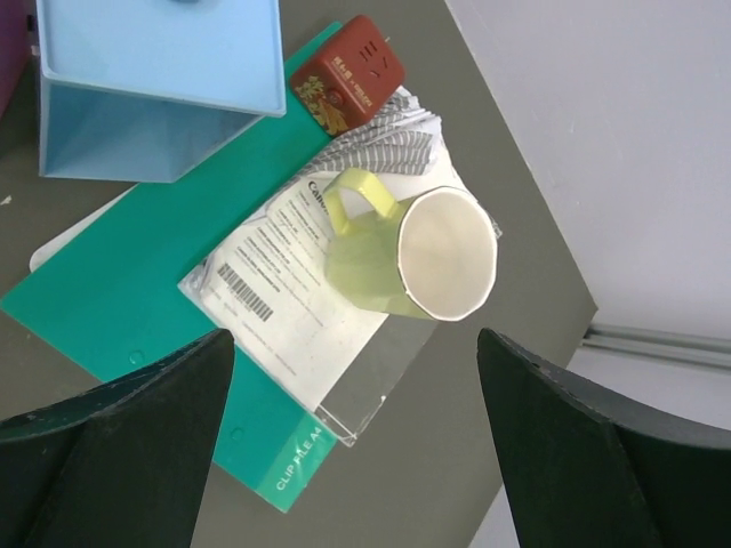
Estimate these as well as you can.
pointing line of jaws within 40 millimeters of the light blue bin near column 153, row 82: no
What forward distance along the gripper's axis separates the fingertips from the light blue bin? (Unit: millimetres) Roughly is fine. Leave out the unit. 54
